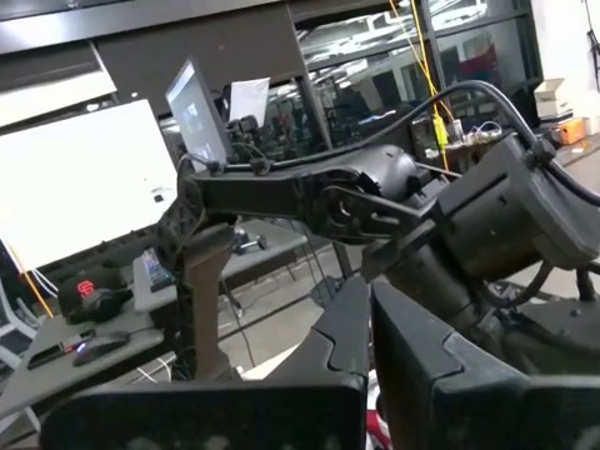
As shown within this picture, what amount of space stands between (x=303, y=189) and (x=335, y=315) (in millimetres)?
223

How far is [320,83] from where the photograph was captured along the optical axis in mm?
3836

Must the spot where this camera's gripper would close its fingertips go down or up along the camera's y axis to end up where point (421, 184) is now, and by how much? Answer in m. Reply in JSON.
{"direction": "up", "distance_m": 0.048}

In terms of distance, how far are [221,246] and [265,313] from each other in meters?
2.81

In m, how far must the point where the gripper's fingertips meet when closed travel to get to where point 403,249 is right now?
0.15

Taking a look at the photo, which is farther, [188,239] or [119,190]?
[119,190]

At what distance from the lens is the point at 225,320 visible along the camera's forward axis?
3.26 metres

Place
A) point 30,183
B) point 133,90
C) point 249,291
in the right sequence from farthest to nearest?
point 249,291
point 133,90
point 30,183

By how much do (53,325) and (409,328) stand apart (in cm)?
155.1

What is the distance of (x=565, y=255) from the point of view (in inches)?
7.52

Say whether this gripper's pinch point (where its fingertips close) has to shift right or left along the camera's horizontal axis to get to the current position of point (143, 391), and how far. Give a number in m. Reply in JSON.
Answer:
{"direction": "left", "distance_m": 0.035}

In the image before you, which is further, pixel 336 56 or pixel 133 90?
pixel 336 56

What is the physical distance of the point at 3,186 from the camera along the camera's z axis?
111.43 inches

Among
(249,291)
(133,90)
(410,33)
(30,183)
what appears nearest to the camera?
(30,183)

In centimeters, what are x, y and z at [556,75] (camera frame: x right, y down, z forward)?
(291.5, -170.0, 429.4)

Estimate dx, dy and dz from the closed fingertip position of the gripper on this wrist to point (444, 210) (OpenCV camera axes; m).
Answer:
(0.066, -0.027, 0.129)

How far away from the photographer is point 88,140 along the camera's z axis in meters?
3.00

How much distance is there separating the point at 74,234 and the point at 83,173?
43.3cm

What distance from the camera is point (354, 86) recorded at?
393.7 cm

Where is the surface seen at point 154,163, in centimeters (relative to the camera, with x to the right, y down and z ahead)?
(-108.3, -46.6, 315.0)

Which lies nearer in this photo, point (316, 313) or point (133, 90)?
point (316, 313)

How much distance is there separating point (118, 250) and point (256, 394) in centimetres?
331.0

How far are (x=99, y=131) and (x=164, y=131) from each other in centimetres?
43.5

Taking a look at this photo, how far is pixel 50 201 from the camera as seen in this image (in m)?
2.92

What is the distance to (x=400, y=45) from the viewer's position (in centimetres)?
407.0

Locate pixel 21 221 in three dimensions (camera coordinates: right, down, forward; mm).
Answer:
(-1840, -21, 2859)

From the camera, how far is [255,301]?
3.46 meters
